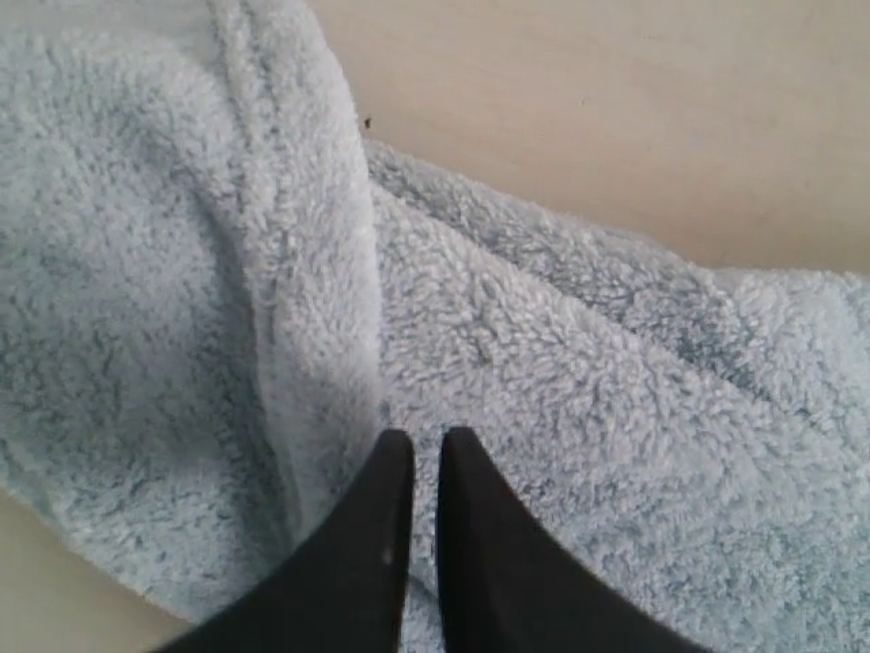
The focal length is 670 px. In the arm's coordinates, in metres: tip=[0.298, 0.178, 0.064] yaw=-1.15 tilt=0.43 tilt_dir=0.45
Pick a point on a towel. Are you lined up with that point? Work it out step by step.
Towel: at (246, 289)
Where the gripper would land: (429, 454)
Gap right in the image: about -0.038 m
Gap up in the image: about 0.035 m
Image right, in the arm's axes = (cos(yaw), sin(yaw)) = (cos(-1.15), sin(-1.15)) = (0.408, -0.913)
Image up, in the arm's axes = (-sin(yaw), cos(yaw)) = (0.913, 0.408)
Move = gap right * image right + gap up * image up = -0.038 * (0.408, -0.913) + 0.035 * (0.913, 0.408) = (0.016, 0.049) m
Goal = tip + move = (0.298, 0.178) + (0.016, 0.049) = (0.314, 0.227) m
Length of the move = sqrt(0.016^2 + 0.049^2) = 0.052 m
Lined up (within 0.02 m)? 0.052 >= 0.02, so no
